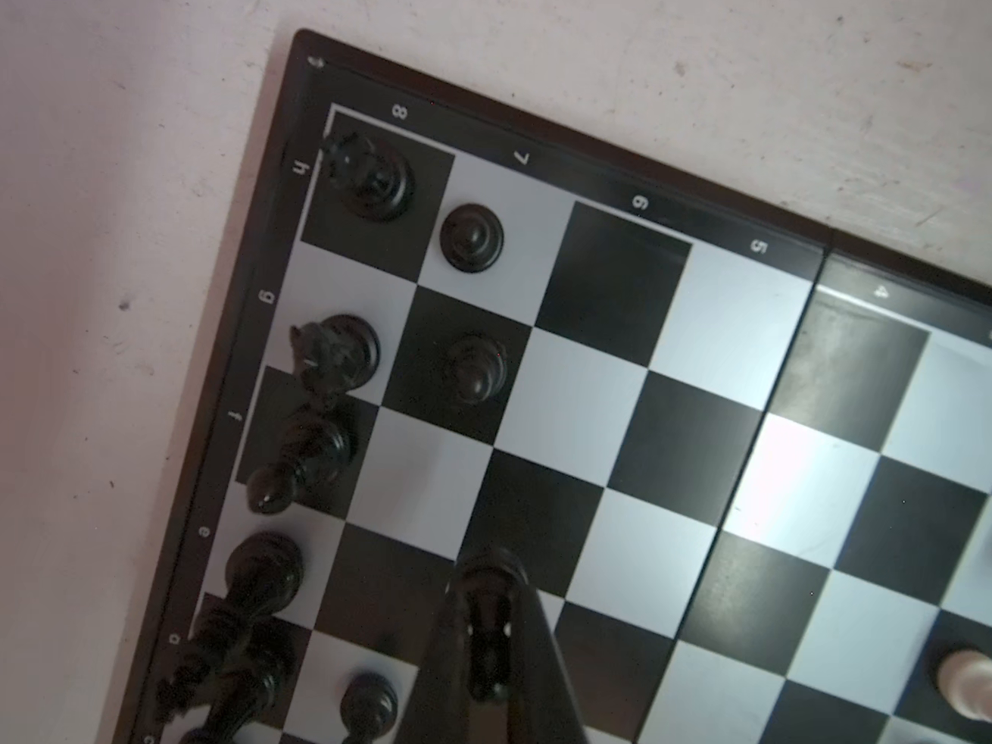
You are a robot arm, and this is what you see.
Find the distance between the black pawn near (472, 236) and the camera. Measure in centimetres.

The depth is 12.1 cm.

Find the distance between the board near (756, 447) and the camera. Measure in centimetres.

The depth is 13.4 cm.

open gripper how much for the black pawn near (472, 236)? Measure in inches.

It measures about 0.6 in.

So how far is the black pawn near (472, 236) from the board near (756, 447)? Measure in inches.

Roughly 3.6 in.

